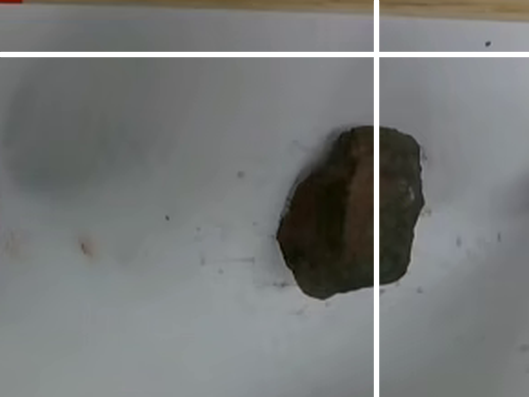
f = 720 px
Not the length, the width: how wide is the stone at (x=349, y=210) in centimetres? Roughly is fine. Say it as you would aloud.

two centimetres

